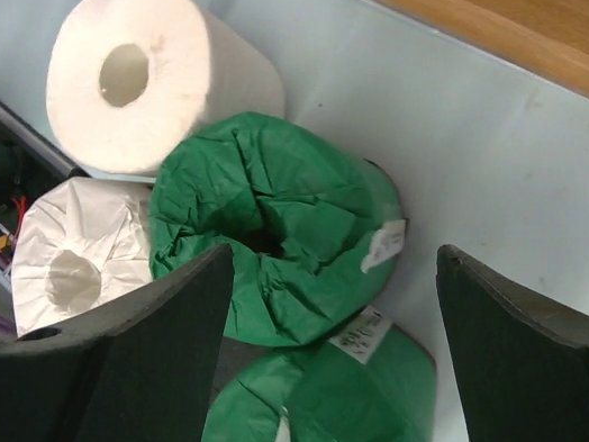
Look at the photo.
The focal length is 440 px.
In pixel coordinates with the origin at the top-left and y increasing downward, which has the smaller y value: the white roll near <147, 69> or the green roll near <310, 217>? the white roll
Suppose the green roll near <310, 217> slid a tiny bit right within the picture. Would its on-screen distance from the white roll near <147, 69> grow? yes
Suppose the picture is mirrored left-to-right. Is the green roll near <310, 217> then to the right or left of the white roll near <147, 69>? left
